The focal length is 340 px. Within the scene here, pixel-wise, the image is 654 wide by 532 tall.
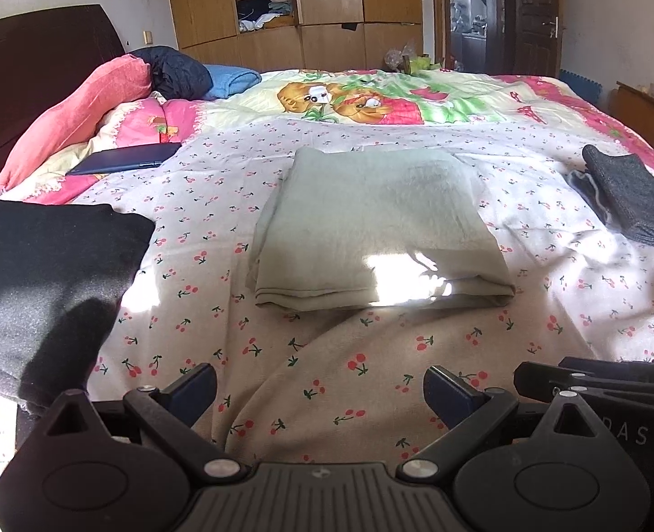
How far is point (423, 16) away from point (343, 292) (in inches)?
97.33

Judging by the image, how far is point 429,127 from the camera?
1.947ft

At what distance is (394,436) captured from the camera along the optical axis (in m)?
0.172

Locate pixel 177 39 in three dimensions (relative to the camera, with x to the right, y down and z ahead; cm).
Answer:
(-101.6, -160.2, 178.2)

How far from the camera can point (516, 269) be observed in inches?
10.68

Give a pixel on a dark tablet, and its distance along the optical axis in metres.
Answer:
[127, 158], 0.584 metres

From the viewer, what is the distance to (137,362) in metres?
0.235

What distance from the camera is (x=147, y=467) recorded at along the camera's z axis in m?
0.051

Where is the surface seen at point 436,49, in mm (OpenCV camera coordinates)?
(900, -1781, 2237)

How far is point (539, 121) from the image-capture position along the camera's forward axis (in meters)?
0.629

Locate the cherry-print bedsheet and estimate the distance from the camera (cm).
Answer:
(318,365), 21.0 cm

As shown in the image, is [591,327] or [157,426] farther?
[591,327]

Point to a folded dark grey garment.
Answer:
(635, 197)

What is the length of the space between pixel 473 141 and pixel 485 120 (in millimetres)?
173

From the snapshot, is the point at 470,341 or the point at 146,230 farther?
the point at 146,230

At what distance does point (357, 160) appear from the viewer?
0.351 m

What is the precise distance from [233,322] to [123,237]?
0.174 m

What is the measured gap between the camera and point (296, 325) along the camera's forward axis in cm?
24.5

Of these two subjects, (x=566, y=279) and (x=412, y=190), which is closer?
(x=566, y=279)

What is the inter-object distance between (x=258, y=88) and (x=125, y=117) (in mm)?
386
